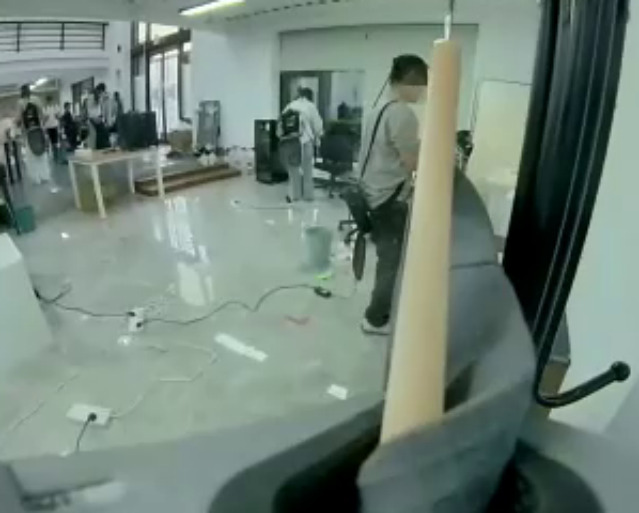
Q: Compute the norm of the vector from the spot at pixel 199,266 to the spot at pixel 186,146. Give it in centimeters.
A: Approximately 423.5 cm.
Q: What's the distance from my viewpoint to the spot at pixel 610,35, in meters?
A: It's about 0.093 m away.
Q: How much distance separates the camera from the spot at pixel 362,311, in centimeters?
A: About 212.6 cm from the camera.
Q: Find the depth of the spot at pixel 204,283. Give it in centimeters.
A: Somewhere near 252.9 cm.
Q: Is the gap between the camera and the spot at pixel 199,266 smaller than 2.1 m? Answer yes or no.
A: No
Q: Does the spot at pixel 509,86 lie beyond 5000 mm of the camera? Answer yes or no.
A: No
